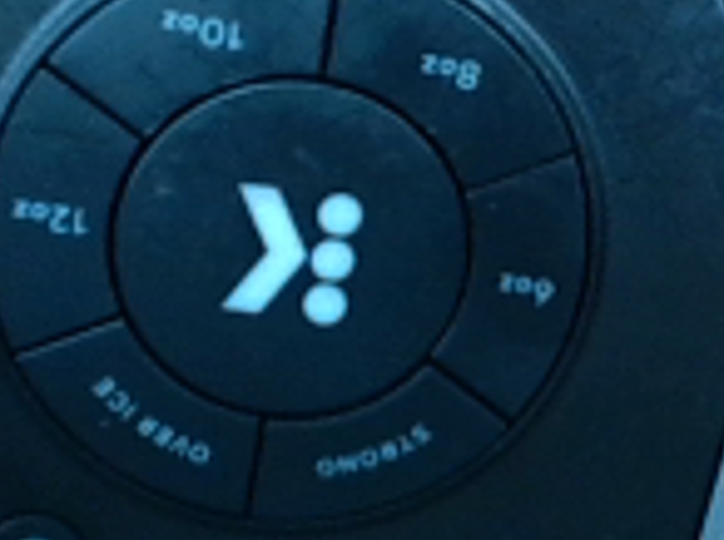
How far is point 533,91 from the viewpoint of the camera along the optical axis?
161 millimetres

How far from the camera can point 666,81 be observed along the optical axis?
162 mm

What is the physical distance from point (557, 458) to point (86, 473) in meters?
0.055

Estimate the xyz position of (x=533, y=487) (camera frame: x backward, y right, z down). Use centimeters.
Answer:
(-17.8, 2.0, 2.6)

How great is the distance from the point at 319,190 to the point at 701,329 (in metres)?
0.047

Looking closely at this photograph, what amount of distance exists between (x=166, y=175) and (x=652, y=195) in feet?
0.174

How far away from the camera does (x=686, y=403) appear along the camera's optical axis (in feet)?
0.574

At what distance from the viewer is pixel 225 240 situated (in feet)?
0.541

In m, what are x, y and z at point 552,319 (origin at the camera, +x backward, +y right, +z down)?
(-0.170, 0.022, 0.006)

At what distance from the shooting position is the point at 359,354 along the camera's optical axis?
0.558ft

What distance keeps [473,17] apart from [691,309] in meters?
0.042

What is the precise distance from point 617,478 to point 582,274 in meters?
0.026

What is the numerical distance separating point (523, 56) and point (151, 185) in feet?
0.137

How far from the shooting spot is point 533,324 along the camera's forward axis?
17.0 centimetres

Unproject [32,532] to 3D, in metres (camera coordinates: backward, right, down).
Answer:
(-0.177, -0.038, 0.030)

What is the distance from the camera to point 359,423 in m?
0.173

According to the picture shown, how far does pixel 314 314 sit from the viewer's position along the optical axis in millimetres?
168

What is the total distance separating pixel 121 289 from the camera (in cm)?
16.7
